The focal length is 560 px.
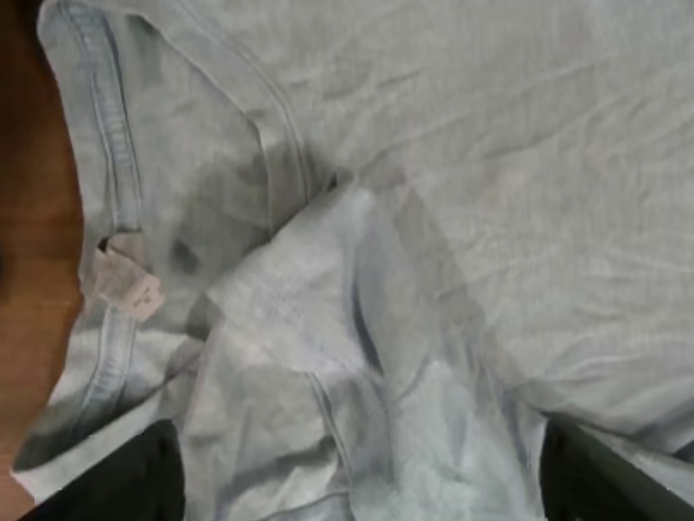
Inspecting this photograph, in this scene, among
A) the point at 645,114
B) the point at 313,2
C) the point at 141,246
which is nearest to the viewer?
the point at 141,246

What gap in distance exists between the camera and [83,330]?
199mm

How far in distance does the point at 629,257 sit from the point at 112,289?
21.7 centimetres

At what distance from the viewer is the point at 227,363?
0.204 m

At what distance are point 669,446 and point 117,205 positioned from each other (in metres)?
0.258

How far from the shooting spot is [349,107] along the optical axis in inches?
8.93

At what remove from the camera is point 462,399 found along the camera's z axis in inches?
8.90

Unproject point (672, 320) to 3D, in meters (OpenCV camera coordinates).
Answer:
(0.151, 0.028, 0.253)

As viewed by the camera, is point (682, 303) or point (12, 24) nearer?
point (12, 24)

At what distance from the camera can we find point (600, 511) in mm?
72

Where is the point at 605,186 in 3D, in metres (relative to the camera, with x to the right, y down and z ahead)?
(0.117, -0.034, 0.248)

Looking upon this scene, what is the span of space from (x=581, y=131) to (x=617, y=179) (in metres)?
0.028

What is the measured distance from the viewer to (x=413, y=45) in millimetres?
233

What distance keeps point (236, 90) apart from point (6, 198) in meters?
0.091

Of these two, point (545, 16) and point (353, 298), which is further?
point (545, 16)

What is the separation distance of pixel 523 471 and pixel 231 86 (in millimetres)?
195

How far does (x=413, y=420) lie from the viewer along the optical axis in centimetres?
21.7

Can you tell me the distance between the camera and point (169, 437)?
0.092 metres

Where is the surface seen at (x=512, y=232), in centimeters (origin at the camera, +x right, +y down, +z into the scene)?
(7.2, -1.2, 23.9)

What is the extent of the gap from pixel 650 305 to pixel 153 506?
238 mm

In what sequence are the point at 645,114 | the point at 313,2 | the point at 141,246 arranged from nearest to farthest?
the point at 141,246 → the point at 313,2 → the point at 645,114

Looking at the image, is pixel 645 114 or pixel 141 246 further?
pixel 645 114

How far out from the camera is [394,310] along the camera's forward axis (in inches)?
8.52
